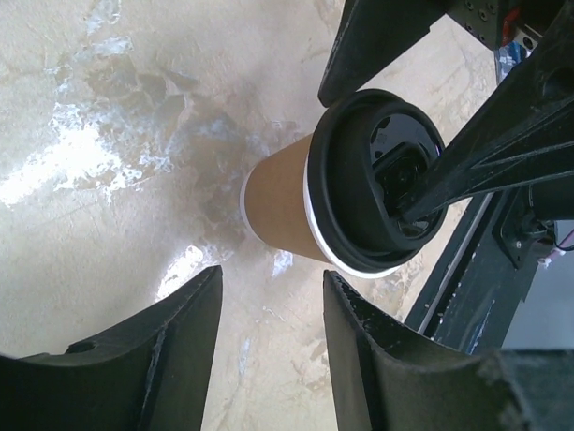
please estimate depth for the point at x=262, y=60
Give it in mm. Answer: 260 mm
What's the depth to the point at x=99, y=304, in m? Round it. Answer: 0.20 m
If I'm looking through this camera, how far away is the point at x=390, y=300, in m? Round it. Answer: 0.33 m
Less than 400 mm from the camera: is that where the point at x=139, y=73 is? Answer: yes
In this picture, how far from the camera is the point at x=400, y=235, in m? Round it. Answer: 0.16 m
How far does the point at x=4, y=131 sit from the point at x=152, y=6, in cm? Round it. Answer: 11 cm
